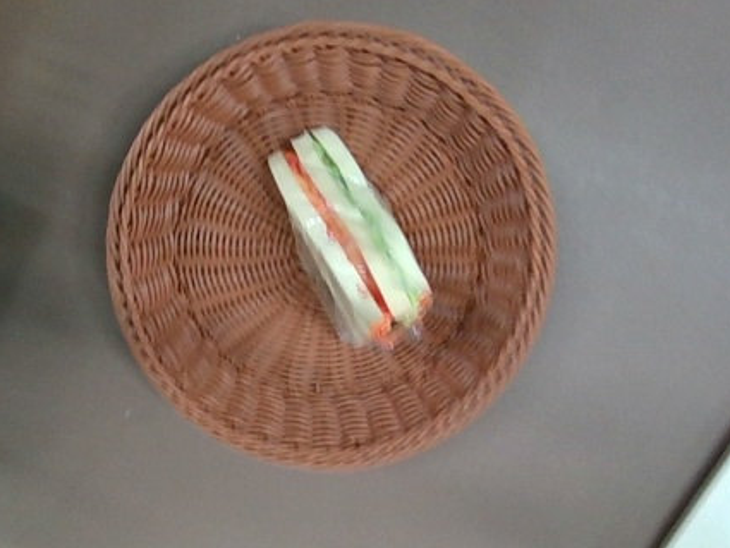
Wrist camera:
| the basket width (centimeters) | 29.1 |
